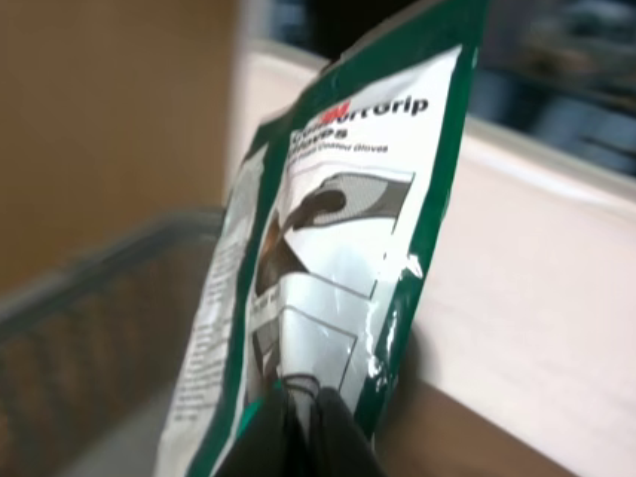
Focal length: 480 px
What's the straight distance from point 216,94 over to point 345,287? Measure in metres. A rough figure will do. Answer in JSON.
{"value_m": 0.63}
Measure point 291,293 to point 629,357, straight line. Measure in metres. A rough figure will do. Answer in JSON.
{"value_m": 0.57}
Find out if point 424,80 is farther than 0.2 m from the camera
Answer in JSON.
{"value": false}
If you measured from the camera, would point 216,94 or point 629,357 be closer? Answer in JSON.
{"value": "point 629,357"}
For the log: distance between point 424,80 and point 624,367? Measure in metres. A rough figure will do. Answer in JSON.
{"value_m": 0.57}
What is the depth value of point 387,82? Measure in metres. A rough figure will do. Answer in JSON.
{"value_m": 0.13}
What's the camera's distance to point 345,287? Measure in metres. A rough figure will do. Answer in JSON.
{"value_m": 0.11}
